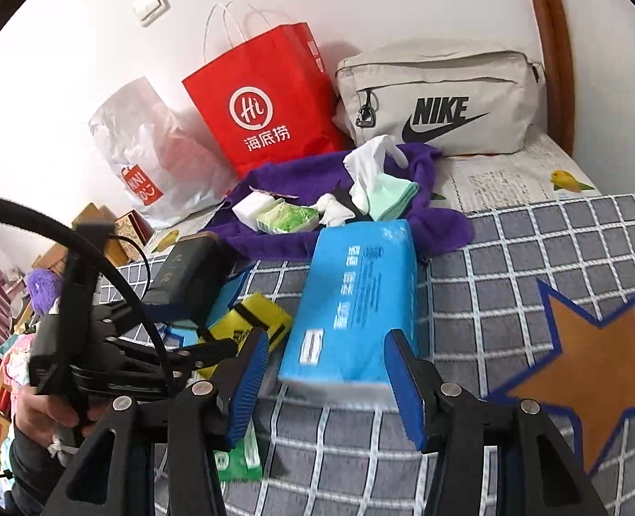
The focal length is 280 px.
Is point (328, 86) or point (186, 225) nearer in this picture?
point (328, 86)

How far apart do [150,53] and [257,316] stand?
2.276 feet

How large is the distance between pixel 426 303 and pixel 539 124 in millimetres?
551

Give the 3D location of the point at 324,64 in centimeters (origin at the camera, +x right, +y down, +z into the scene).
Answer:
(1.2, -39.3, 46.8)

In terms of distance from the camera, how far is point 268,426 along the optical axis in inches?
8.19

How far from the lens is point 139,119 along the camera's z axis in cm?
40.6

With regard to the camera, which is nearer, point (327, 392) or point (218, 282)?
point (327, 392)

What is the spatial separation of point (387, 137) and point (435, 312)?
0.757 feet

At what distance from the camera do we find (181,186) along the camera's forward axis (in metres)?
0.51

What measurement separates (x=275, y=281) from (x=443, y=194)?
0.806ft

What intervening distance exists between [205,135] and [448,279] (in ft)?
2.08

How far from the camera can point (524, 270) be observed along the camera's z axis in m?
0.21

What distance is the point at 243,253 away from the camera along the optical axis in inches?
14.76

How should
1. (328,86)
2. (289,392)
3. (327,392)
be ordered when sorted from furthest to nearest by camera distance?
(328,86)
(289,392)
(327,392)

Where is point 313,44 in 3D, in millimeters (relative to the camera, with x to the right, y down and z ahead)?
(-11, -390, 401)

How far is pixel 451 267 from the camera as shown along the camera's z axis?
0.830 ft

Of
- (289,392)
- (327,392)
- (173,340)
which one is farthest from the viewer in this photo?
(173,340)

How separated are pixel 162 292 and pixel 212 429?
0.952ft

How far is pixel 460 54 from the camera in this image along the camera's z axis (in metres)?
0.30

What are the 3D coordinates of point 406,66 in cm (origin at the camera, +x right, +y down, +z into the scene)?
(13.4, -29.7, 34.2)

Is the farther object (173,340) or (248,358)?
(173,340)

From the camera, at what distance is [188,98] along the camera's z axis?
1.811 ft

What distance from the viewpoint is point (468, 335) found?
0.20 meters
